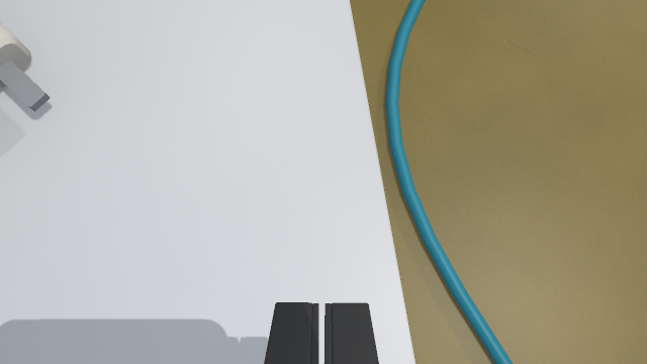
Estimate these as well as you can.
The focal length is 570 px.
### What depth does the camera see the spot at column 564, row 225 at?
6.7 inches

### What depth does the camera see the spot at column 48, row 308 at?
6.5 inches

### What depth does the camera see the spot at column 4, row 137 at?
7.1 inches

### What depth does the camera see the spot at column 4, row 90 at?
7.3 inches

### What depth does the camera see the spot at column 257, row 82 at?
7.3 inches

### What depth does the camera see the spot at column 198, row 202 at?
6.8 inches

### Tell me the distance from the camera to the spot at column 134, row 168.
6.9 inches

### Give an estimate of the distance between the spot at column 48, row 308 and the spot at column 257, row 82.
3.7 inches

